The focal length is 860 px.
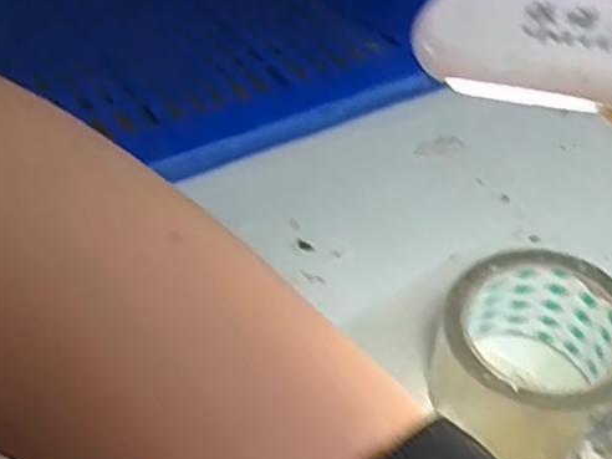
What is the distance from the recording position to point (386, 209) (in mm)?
554

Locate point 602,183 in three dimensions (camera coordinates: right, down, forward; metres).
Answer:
(0.204, -0.031, 0.579)

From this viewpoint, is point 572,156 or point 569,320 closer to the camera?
point 569,320

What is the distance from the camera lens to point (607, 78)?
17.3 centimetres

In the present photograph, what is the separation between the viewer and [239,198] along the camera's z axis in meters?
0.560

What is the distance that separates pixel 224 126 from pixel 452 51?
40.0cm

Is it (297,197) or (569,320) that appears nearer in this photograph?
(569,320)

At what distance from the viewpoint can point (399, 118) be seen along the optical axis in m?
0.614

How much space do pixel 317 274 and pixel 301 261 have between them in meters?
0.013

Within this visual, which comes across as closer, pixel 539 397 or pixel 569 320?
pixel 539 397

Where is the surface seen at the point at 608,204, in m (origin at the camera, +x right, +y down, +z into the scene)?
(0.203, -0.017, 0.565)

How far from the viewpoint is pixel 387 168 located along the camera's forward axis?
578mm

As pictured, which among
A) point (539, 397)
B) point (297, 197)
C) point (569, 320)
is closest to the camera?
point (539, 397)

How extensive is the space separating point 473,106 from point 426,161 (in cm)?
6.2

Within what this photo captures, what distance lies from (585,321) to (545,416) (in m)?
0.062

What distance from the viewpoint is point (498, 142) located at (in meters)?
0.601

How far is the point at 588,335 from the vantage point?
1.471ft

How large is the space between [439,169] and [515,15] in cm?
40.0

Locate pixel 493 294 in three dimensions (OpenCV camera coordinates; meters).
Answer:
(0.100, 0.034, 0.449)

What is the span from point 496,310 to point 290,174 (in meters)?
0.183

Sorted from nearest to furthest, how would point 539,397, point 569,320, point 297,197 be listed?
point 539,397 < point 569,320 < point 297,197

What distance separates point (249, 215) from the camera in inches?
21.59

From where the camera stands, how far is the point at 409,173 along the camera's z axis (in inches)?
22.61
